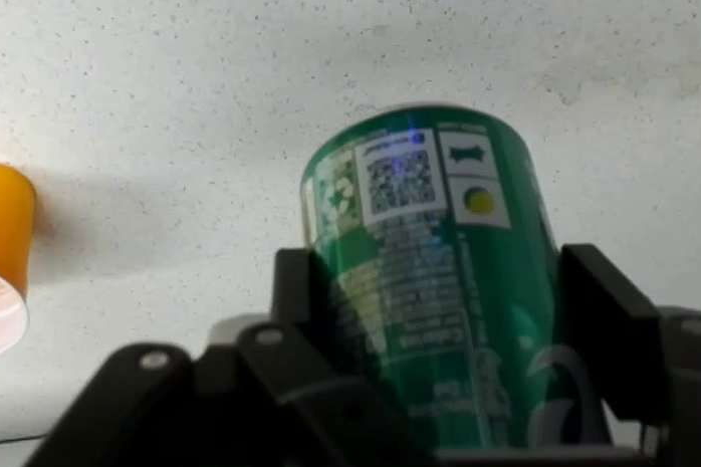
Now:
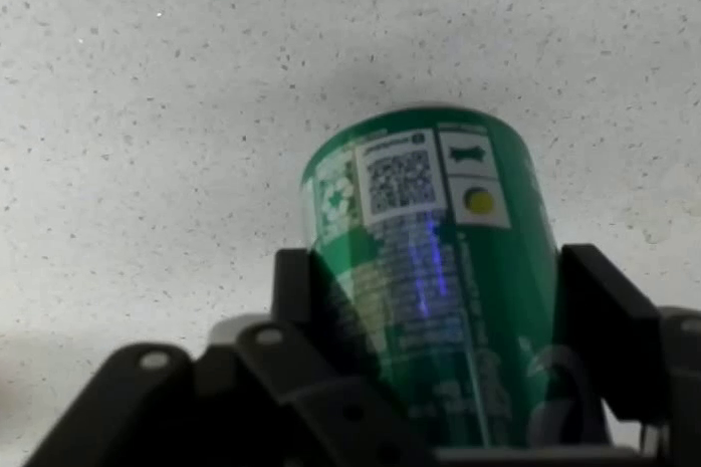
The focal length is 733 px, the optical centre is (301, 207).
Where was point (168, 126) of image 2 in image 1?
[201, 8]
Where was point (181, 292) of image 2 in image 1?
[211, 144]
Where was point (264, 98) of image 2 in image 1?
out of view
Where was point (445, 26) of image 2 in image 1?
out of view
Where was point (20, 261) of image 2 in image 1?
[93, 117]
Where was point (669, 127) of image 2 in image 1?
[571, 7]
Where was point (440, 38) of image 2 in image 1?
out of view
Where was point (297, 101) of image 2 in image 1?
out of view
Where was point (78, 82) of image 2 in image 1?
out of view
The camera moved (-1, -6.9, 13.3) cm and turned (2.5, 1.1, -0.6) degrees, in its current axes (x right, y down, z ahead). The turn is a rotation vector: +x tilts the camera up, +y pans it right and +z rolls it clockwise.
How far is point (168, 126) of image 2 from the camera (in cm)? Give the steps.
In image 1: (201, 8)
Lens distortion: small
Without the rotation = (201, 8) rotated by (-2.5, -1.1, 0.6) degrees = (190, 40)
Disparity in y = 40 - 126 = -86 px
Pixels from centre = 40 - 207 = -167 px
Depth = (focal length × move down - pixels from centre × move ahead) / disparity = (733 × (-6.9) - (-167) × 13.3) / (-86) = (-5057.7 - (-2221.1)) / (-86) = -2836.6 / (-86) = 33.0 cm
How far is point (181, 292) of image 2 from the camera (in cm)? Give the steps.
In image 1: (211, 144)
Lens distortion: small
Without the rotation = (211, 144) rotated by (-2.5, -1.1, 0.6) degrees = (197, 175)
Disparity in y = 175 - 292 = -117 px
Pixels from centre = 175 - 207 = -32 px
Depth = (focal length × move down - pixels from centre × move ahead) / disparity = (733 × (-6.9) - (-32) × 13.3) / (-117) = (-5057.7 - (-425.6)) / (-117) = -4632.1 / (-117) = 39.6 cm
